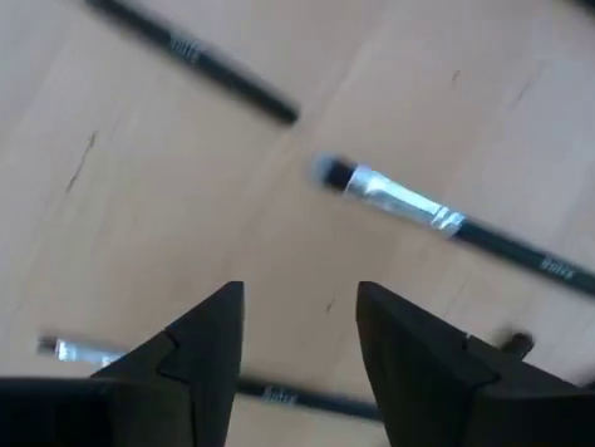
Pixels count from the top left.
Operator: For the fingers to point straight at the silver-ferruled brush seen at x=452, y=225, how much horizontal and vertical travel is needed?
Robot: right by 6.0 cm and up by 0.8 cm
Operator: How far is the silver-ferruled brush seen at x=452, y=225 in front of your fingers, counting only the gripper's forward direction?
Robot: roughly 4.1 cm
